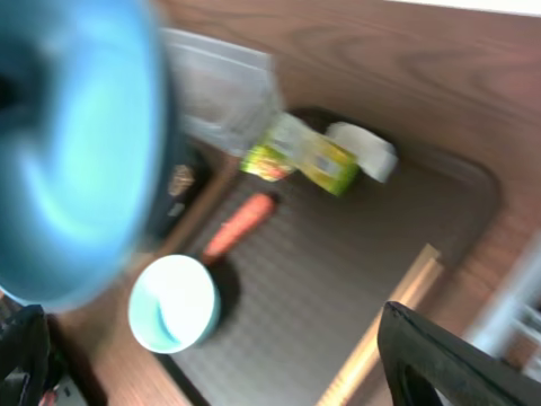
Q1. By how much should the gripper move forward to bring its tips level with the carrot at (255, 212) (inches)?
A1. 14.2

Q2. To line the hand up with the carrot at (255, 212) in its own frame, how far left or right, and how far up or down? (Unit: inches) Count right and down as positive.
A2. [1.9, 5.6]

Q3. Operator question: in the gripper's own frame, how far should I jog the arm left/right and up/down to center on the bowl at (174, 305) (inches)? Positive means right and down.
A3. [-2.4, 10.3]

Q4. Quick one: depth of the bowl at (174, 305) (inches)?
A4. 19.5

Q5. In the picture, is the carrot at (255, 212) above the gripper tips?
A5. yes

